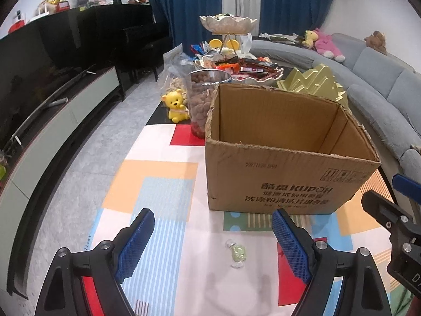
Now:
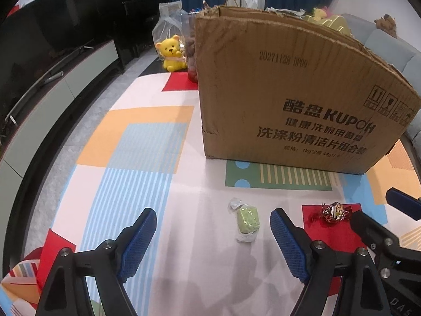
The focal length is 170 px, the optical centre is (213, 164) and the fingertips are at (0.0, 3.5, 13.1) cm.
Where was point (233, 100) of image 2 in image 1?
[228, 184]
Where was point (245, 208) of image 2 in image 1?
[236, 245]
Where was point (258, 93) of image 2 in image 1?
[245, 181]
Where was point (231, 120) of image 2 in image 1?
[227, 193]
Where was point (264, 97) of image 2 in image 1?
[248, 182]
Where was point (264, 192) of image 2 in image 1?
[250, 233]
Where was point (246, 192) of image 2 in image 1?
[237, 234]
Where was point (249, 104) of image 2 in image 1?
[238, 186]
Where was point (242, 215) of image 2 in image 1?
[234, 250]
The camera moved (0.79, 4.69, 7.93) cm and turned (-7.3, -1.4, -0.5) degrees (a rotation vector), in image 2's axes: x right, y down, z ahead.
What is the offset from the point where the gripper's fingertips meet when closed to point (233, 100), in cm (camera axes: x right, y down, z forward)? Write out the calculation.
Same point in image 1: (228, 184)
Lens distortion: small
With the camera's turn undone = (228, 184) rotated by (7.3, 1.4, 0.5) degrees = (232, 162)
Shift in y = 162 - 100 = 62 px
Pixels from centre = 162 - 164 = -2 px
Depth = (focal length * move down - pixels from centre * move ahead) / shift = (170 * 4.69 - (-2) * 7.93) / 62 = (797.3 - (-15.86)) / 62 = 813.16 / 62 = 13.1 cm
Right of the camera ≈ 1.7 cm
Down from the camera ≈ -5.2 cm
From the fingertips = (right, down, depth) - fingertips = (1.7, -5.2, 13.1) - (0.0, 3.5, 13.1) = (1.7, -8.7, 0.0) cm
Would the fingertips close on that exact spot? no
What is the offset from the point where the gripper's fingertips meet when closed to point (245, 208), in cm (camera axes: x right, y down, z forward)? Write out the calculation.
Same point in image 1: (236, 245)
Lens distortion: too large to triangulate
Estimated depth ≈ 15.2 cm
Right of the camera ≈ 3.0 cm
Down from the camera ≈ 4.0 cm
From the fingertips = (right, down, depth) - fingertips = (3.0, 4.0, 15.2) - (0.0, 3.5, 13.1) = (3.0, 0.5, 2.1) cm
Would the fingertips close on that exact spot? no
